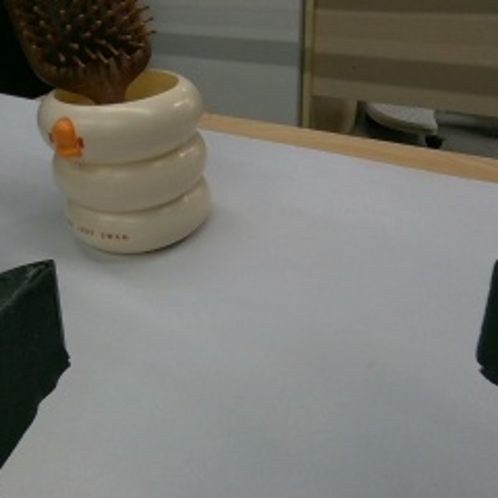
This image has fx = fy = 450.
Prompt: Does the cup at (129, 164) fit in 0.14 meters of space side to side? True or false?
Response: true

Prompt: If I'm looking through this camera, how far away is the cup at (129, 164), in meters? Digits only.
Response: 0.265

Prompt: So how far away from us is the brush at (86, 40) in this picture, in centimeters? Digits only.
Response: 27.1

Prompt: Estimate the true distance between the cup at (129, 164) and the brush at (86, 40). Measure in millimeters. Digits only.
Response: 82

